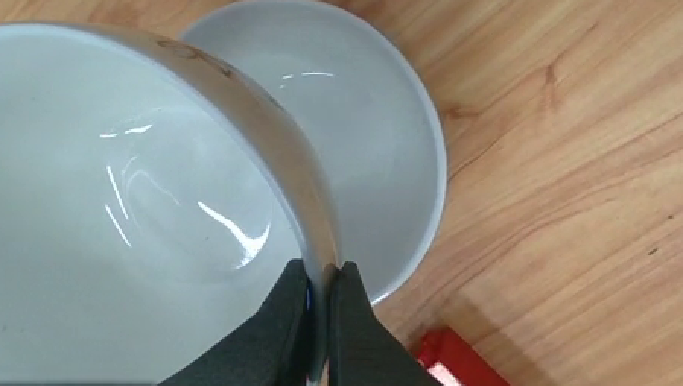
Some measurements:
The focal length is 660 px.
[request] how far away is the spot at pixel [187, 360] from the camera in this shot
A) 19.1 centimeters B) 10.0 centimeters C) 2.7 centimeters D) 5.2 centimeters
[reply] A
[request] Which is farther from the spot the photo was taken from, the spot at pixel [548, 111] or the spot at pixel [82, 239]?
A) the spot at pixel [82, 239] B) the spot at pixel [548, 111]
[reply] B
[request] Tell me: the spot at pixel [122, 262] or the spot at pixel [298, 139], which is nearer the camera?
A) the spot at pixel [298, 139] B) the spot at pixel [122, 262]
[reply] A
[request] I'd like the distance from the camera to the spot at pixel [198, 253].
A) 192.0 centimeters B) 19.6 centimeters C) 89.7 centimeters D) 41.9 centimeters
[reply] B
